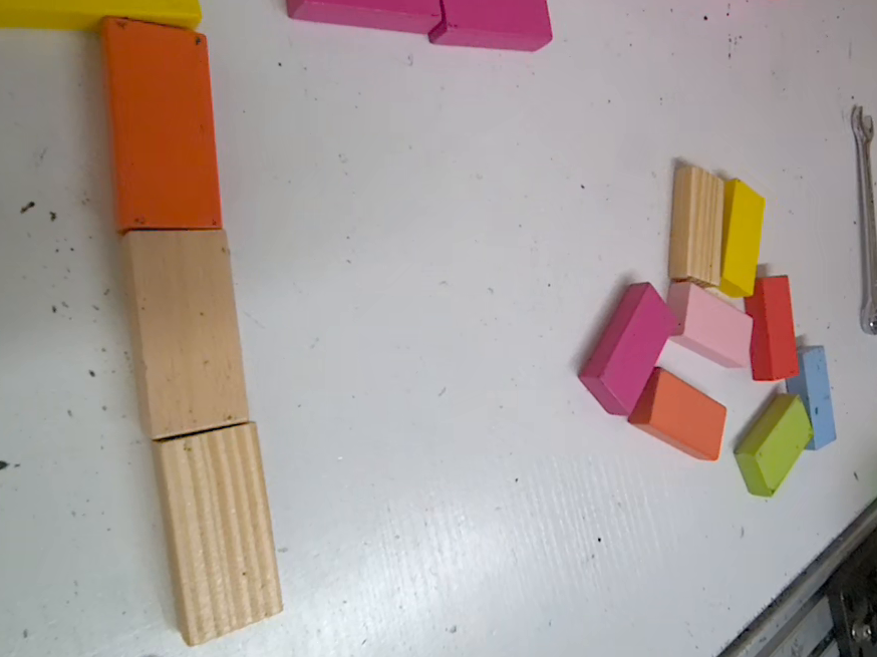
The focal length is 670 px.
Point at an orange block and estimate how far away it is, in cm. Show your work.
Location: (154, 60)
Opposite edges: (153, 24), (170, 229)
Size in the image = sqrt((170 - 153)**2 + (229 - 24)**2) = 206 px
Physical size ~ 6.0 cm
Distance = focal length * physical size / size in the image = 670 * 6.0 / 206 = 19.5 cm
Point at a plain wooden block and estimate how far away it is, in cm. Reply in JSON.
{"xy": [181, 295], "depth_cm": 20.9}
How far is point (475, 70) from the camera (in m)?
0.30
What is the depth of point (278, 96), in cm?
24.7
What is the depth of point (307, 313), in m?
0.25
